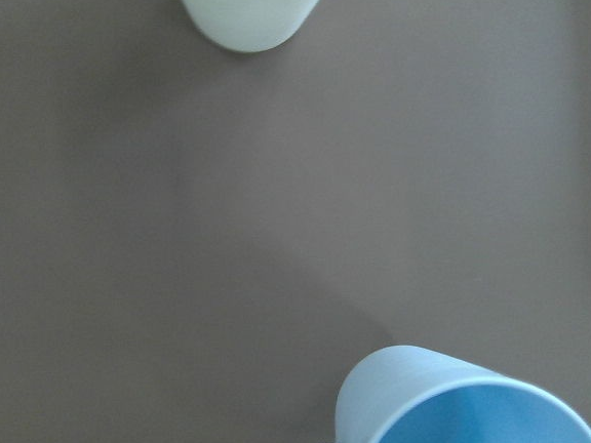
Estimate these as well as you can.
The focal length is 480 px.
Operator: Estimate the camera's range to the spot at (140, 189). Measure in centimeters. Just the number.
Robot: 21.2
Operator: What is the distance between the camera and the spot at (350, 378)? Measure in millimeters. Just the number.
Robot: 213
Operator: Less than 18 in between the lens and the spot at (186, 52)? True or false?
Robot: true
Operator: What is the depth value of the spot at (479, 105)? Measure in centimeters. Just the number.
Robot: 23.0
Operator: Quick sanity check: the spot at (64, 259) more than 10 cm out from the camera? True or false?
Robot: true
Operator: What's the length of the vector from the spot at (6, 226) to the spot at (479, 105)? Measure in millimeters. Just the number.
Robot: 222
